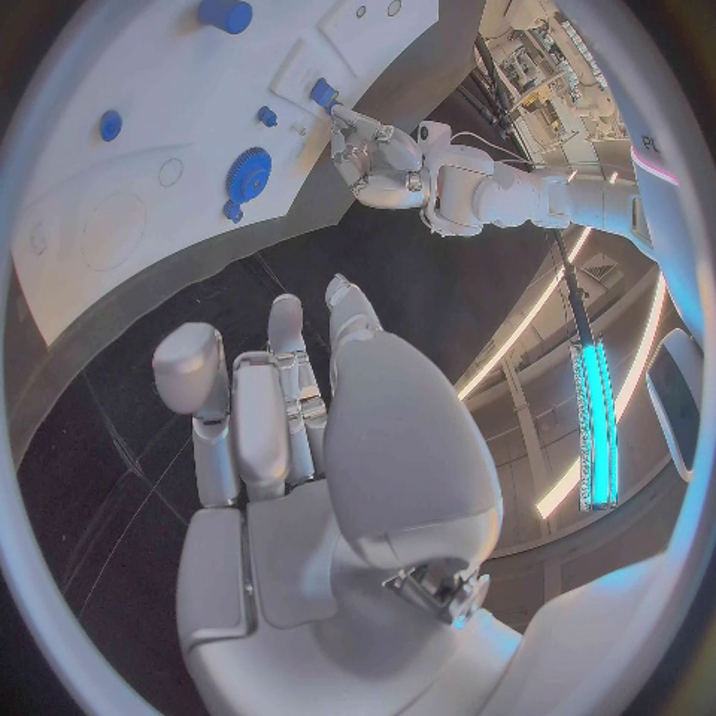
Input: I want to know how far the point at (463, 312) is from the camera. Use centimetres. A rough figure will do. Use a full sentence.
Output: In this image, the depth of the point at (463, 312) is roughly 111 centimetres.
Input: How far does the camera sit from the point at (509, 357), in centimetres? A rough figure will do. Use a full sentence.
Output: The point at (509, 357) has a depth from the camera of 230 centimetres.
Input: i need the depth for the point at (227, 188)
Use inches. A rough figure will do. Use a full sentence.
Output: The distance between the lens and the point at (227, 188) is 7 inches.
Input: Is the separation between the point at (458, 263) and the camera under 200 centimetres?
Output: yep
